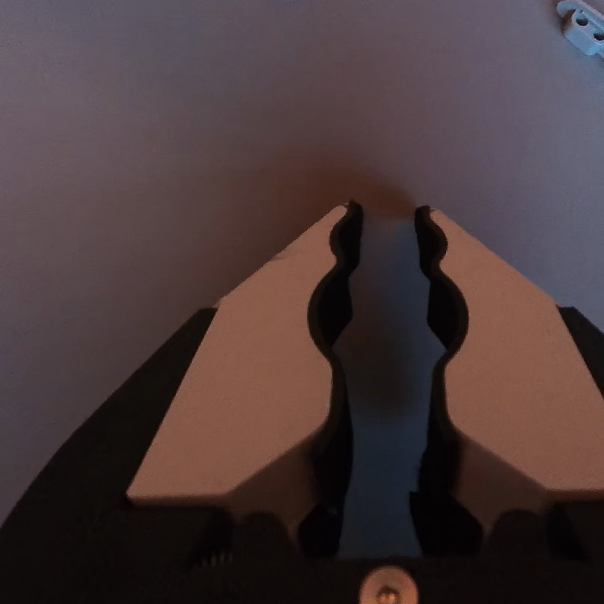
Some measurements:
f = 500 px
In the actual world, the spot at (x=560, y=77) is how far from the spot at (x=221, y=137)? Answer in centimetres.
11.7

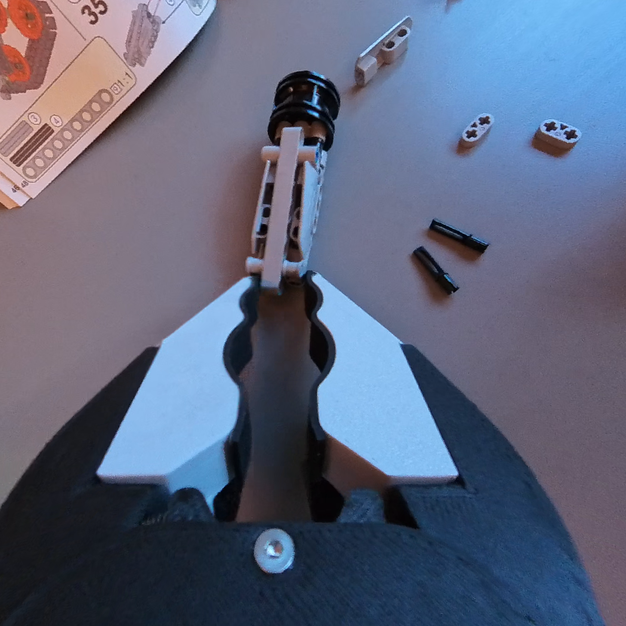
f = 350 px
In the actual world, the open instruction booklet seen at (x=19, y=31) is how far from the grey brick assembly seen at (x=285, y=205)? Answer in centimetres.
16.5

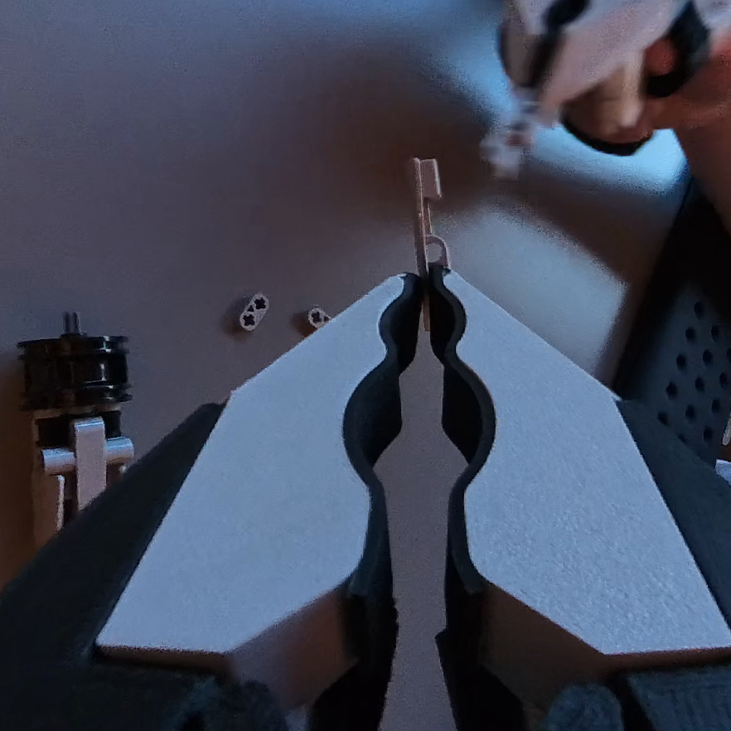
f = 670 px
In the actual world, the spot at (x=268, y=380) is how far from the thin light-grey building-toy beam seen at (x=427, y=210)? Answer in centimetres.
6.7

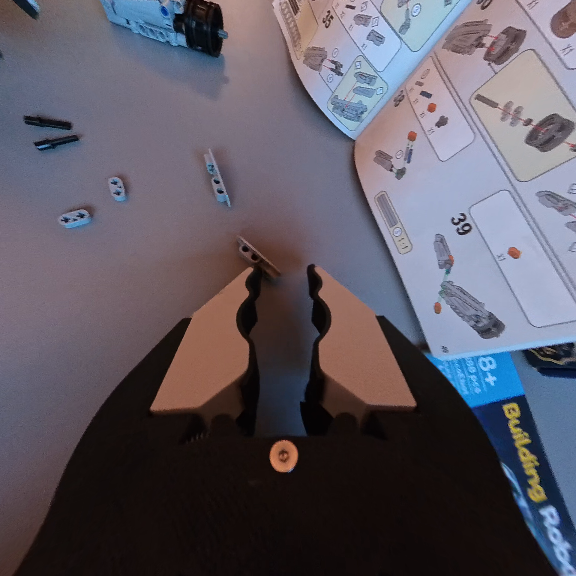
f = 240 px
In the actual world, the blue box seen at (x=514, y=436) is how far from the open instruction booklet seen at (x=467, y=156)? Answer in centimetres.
16.9

